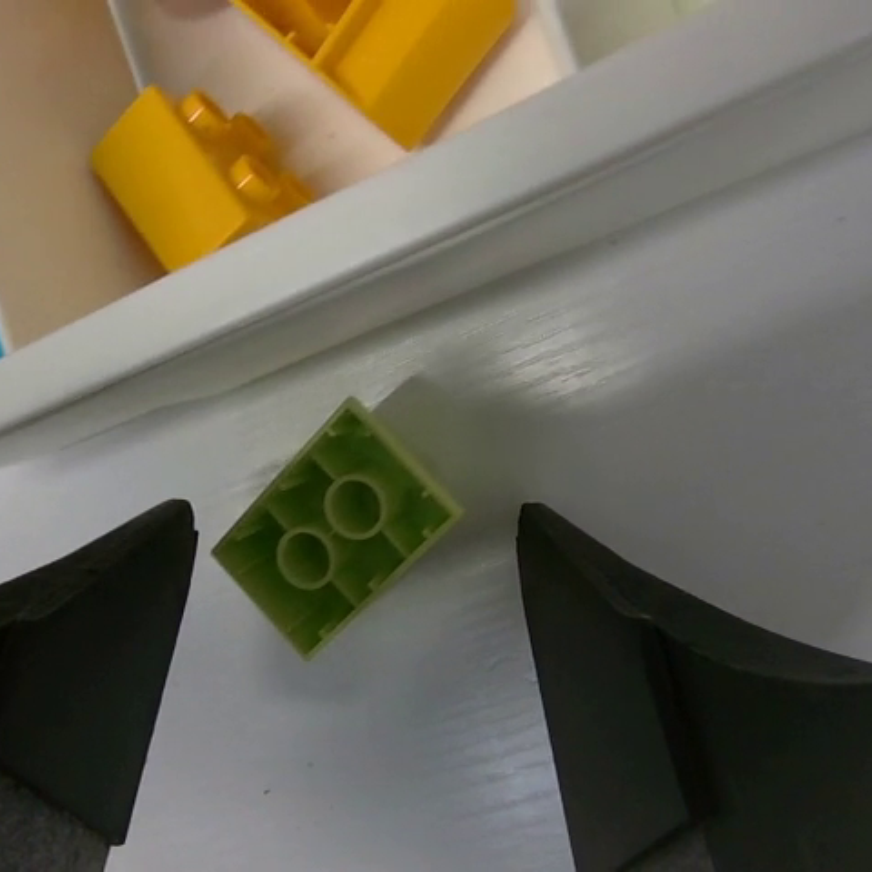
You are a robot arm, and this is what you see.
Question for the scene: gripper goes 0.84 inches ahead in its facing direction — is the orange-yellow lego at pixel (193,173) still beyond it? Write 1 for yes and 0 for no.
1
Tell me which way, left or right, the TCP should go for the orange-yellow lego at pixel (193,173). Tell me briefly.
Going by the photo, left.
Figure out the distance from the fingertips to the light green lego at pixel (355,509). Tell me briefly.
0.8 inches away.
